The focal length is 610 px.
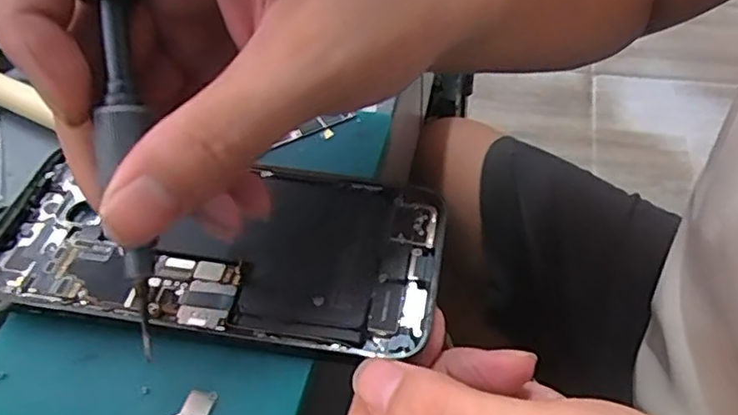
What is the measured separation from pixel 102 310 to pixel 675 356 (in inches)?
11.23

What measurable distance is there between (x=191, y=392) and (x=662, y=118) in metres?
1.398

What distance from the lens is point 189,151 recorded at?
157mm

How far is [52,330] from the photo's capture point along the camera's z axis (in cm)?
20.9

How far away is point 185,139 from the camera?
157mm

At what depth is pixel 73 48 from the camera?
163 millimetres

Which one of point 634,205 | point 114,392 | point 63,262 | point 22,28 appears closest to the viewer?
point 22,28

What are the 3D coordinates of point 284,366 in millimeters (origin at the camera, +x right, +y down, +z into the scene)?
(-27, 51, 196)

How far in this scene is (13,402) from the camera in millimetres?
192

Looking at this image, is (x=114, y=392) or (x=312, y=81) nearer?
(x=312, y=81)

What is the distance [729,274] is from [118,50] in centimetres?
25.3

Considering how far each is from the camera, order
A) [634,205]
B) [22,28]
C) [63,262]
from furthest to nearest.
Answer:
[634,205], [63,262], [22,28]

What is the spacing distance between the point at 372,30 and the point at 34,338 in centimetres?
14.9

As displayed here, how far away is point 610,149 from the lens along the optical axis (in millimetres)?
1322

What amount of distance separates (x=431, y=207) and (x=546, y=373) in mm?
323

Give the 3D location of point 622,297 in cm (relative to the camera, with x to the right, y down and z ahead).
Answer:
(21.3, 7.6, 50.6)

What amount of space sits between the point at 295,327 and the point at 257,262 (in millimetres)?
30

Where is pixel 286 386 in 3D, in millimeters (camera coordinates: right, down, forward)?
(-26, 56, 192)

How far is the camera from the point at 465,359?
0.683 ft

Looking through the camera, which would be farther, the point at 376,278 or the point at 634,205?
the point at 634,205

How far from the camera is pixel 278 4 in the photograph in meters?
0.168

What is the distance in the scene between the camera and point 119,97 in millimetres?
166
